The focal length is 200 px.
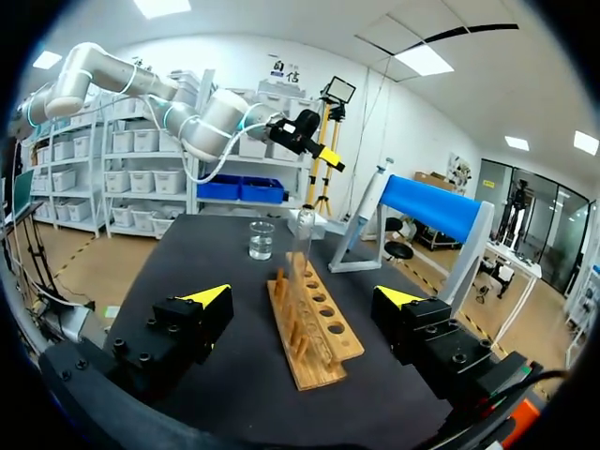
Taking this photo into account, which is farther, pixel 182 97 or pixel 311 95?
pixel 311 95

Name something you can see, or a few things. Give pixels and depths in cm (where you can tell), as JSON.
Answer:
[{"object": "clear test tube", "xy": [302, 243]}, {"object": "blue-and-white pipette", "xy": [372, 201], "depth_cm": 40.3}, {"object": "glass beaker", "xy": [262, 241]}, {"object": "wooden rack", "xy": [315, 326]}]

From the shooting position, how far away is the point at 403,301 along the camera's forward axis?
83mm

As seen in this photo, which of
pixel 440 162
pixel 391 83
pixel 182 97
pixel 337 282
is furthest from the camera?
pixel 440 162

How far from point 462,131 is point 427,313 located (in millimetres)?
5258

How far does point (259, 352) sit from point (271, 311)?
9.5 cm

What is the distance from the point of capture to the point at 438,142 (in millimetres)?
3034

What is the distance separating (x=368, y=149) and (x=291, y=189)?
4.218 ft

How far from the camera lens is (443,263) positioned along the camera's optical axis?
7.766ft

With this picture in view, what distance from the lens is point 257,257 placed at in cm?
49.3

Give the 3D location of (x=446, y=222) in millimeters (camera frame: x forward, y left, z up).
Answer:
(254, -226, -6)

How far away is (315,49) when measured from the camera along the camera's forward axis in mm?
1934

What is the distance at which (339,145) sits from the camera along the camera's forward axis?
249.2 cm

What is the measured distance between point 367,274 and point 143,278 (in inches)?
21.90

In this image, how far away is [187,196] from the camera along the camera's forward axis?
168.4 cm

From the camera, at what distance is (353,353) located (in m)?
0.175

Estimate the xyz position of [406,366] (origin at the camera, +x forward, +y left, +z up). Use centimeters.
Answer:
(22.3, -16.7, -24.0)

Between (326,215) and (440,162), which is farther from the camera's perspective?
(440,162)
